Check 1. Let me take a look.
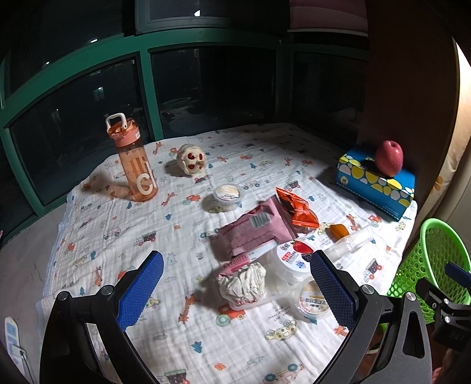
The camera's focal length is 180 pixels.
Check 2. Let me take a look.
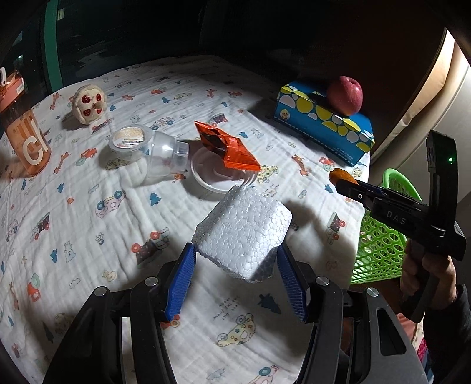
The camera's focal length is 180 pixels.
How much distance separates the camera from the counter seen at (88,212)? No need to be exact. I'd estimate 18 cm.
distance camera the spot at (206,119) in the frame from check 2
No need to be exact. Estimated at 33 cm.
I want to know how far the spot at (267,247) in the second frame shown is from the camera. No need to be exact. The camera is 11 cm from the spot at (267,247) in the second frame shown.
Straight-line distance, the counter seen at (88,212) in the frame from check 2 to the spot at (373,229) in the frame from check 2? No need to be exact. roughly 49 cm
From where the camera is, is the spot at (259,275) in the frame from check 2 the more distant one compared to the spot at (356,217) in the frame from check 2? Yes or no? No
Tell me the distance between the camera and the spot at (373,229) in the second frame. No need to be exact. The spot at (373,229) in the second frame sits about 28 cm away.
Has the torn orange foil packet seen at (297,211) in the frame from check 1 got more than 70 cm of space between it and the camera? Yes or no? No
